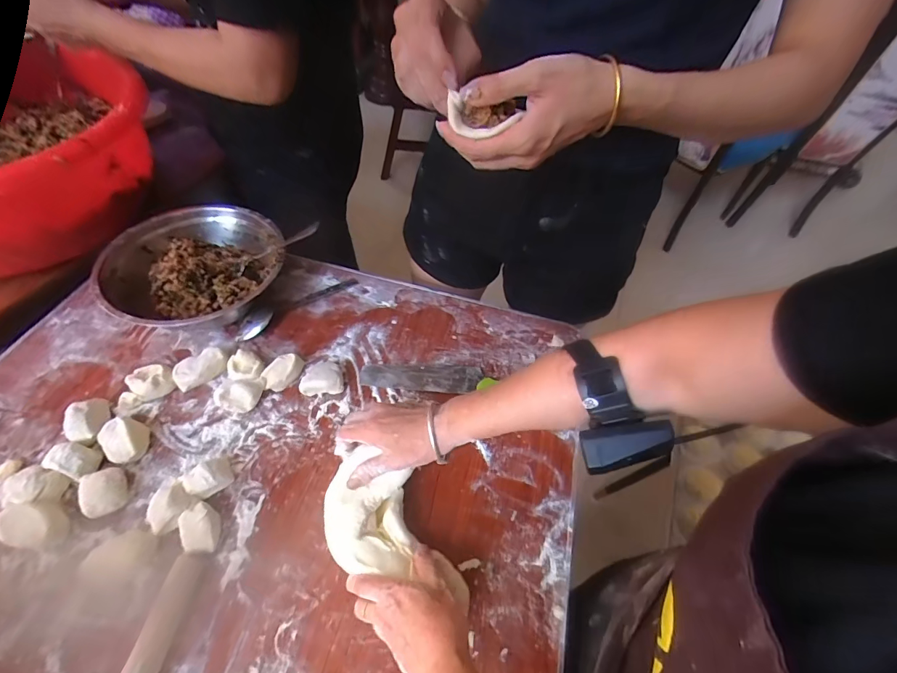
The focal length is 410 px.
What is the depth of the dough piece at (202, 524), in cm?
42.1
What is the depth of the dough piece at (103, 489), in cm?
43.3
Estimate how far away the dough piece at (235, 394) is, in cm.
51.6
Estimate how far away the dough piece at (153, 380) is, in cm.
51.9
